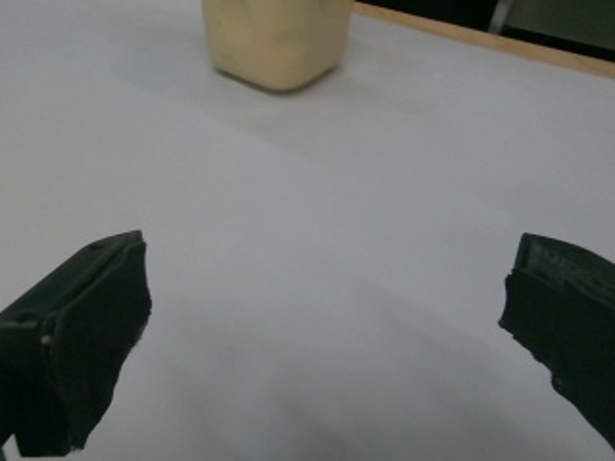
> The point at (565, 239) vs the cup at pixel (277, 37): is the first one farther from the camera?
no
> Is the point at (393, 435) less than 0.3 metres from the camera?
yes
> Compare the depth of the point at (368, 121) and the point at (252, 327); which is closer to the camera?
the point at (252, 327)
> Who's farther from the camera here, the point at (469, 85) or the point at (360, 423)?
the point at (469, 85)
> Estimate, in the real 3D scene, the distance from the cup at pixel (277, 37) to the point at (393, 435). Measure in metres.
about 0.223 metres
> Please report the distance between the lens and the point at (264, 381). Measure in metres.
about 0.143 metres
